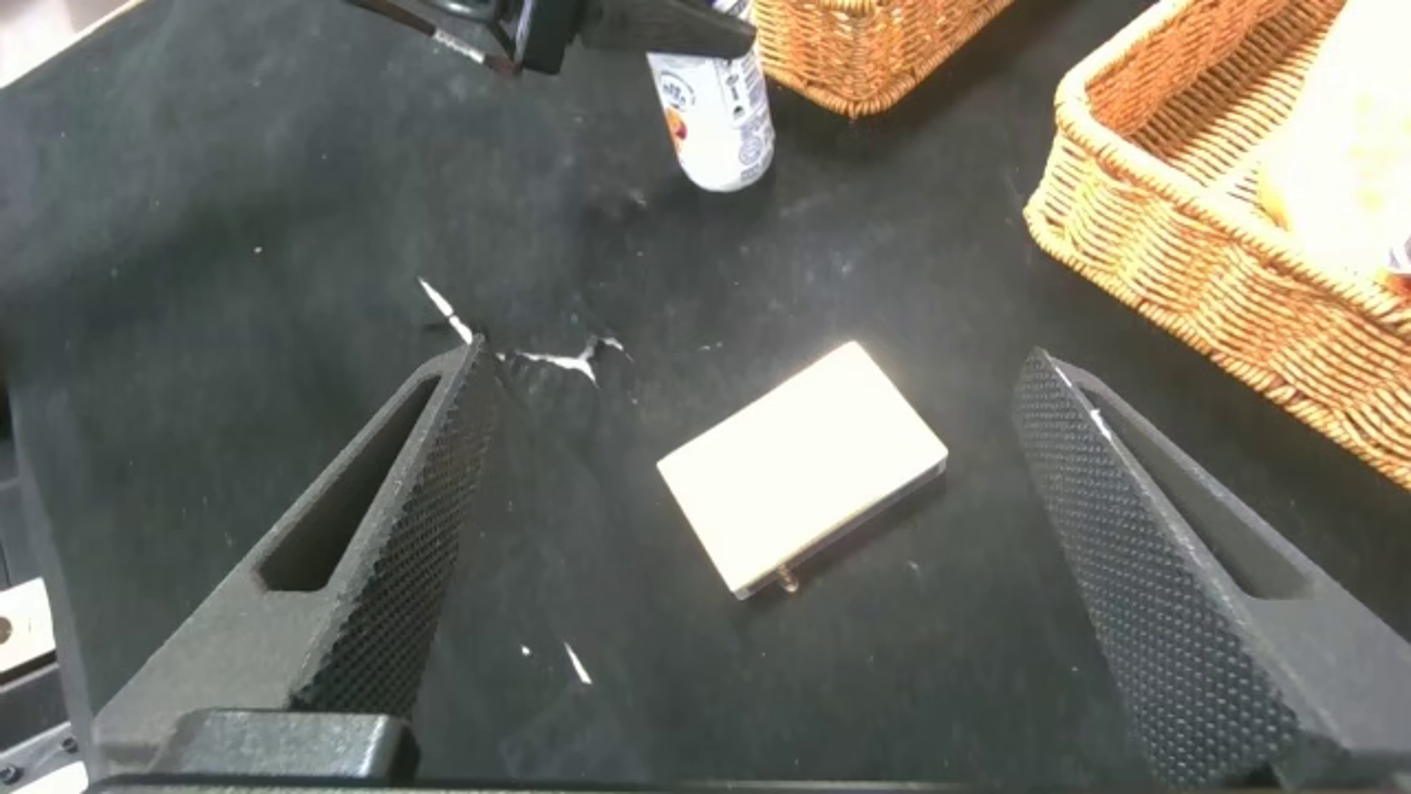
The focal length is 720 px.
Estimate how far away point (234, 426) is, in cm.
37.4
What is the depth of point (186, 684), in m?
0.069
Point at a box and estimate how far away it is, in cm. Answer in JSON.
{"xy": [805, 468], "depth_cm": 27.7}
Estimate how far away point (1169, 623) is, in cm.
8.5
